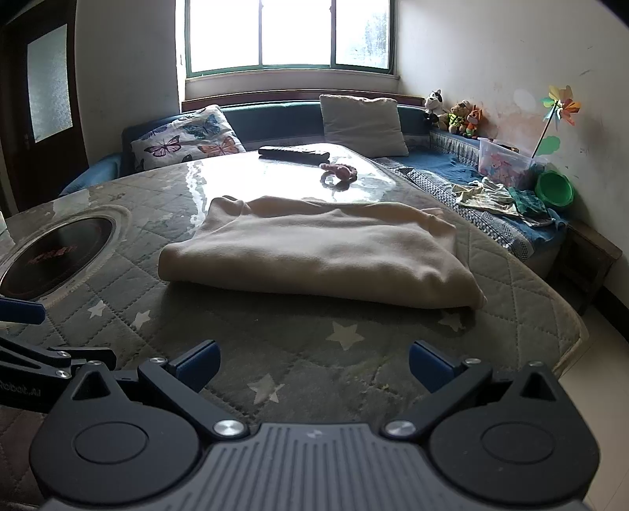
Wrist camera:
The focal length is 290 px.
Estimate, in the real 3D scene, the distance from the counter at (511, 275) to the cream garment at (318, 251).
0.7 ft.
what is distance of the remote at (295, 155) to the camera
1.9 ft.
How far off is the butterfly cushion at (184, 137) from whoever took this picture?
4.7 ft.
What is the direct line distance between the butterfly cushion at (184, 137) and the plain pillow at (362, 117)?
3.9 ft.
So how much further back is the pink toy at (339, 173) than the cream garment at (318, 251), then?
0.7 ft.
